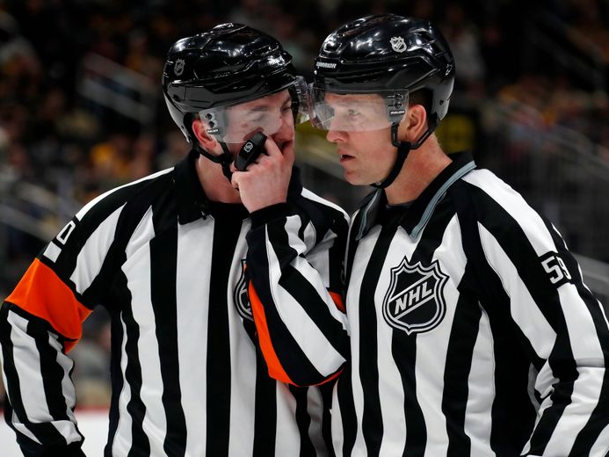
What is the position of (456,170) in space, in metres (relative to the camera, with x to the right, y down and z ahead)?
(0.41, -0.15, 5.15)

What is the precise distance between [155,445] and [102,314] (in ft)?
23.8

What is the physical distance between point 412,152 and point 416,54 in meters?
0.34

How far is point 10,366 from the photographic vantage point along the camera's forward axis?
575cm

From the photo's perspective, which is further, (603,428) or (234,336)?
(234,336)

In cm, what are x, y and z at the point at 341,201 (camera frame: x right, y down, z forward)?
(27, -20, 1424)

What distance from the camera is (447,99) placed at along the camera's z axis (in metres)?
5.30

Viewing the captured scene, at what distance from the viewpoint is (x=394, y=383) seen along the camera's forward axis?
496cm

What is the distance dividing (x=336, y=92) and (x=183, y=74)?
1.60ft

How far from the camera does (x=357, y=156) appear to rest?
17.2ft

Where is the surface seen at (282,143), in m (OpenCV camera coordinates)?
(-0.06, -0.24, 5.52)

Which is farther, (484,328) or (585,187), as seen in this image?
(585,187)

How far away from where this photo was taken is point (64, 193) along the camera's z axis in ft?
44.5

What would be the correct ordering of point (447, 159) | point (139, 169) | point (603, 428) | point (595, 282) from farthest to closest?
1. point (139, 169)
2. point (595, 282)
3. point (447, 159)
4. point (603, 428)

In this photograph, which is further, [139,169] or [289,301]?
[139,169]

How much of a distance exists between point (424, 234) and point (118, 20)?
17395 mm

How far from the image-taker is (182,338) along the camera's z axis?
5.58m

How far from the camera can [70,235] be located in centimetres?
574

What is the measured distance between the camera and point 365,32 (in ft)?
16.6

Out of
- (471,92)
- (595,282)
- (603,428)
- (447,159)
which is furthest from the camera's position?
(471,92)

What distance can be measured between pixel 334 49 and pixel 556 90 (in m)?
17.4

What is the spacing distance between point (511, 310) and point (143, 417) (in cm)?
140

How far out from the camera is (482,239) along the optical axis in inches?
188
